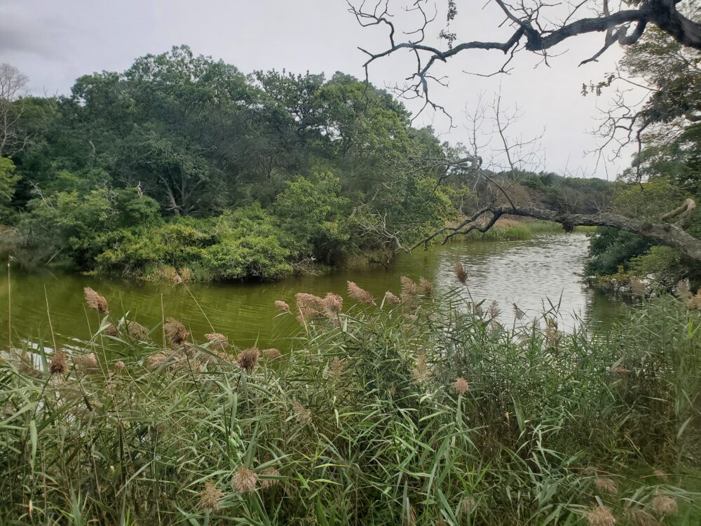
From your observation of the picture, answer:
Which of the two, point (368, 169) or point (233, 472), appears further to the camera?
point (368, 169)

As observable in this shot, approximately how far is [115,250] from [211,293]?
157 inches

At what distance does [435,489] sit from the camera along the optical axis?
185cm

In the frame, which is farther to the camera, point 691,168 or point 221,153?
point 221,153

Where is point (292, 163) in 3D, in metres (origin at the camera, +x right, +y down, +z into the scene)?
(-2.49, -4.27, 20.98)

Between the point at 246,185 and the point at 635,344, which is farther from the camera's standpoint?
the point at 246,185

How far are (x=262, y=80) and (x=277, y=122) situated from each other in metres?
2.21

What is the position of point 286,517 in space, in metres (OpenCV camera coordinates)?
(-0.26, 1.04, 1.98)

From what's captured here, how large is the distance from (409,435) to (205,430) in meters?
0.89

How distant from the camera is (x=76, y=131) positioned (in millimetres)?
21938

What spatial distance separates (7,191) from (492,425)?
913 inches

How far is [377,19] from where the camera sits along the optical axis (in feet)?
14.6

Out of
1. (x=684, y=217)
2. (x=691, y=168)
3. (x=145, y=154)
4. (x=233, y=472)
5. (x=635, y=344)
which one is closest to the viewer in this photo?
(x=233, y=472)

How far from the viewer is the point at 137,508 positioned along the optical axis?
1773mm

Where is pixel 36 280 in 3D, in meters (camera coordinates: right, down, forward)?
(-9.39, 0.54, 14.61)

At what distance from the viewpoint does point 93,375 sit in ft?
6.88

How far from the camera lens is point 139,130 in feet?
61.4

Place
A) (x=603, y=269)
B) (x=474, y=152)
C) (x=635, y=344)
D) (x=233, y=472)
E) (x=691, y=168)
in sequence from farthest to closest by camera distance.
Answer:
(x=603, y=269)
(x=691, y=168)
(x=474, y=152)
(x=635, y=344)
(x=233, y=472)

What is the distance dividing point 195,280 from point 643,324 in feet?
47.1

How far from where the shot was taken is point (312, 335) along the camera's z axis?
111 inches

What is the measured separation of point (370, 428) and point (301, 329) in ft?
3.45

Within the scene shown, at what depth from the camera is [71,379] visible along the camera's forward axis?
2.16 meters

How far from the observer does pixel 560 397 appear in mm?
2592
